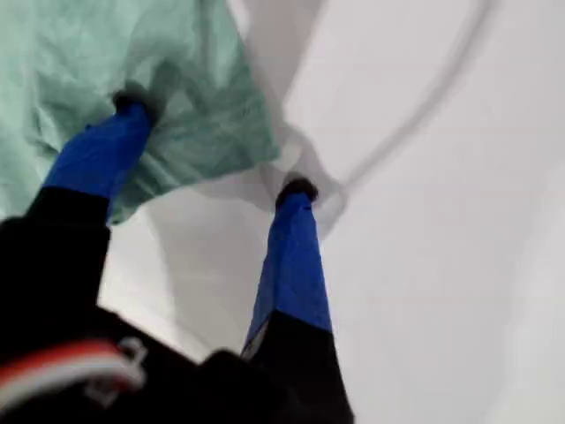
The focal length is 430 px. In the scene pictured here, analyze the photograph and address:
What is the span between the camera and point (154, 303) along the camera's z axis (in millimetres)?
240
